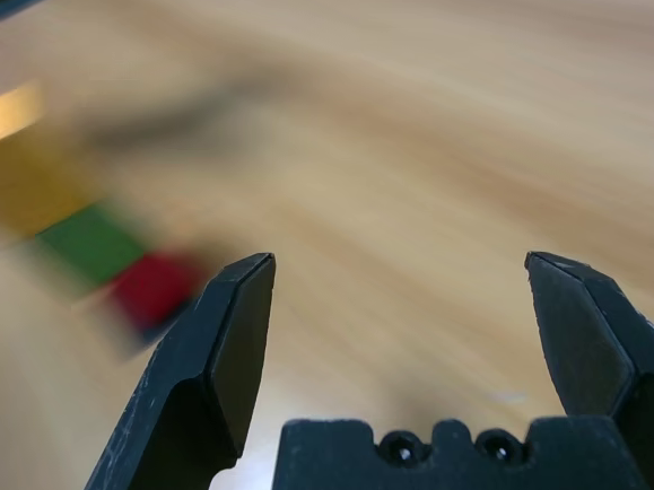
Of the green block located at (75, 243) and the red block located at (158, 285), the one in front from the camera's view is the green block.
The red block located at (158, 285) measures 0.043 m across.
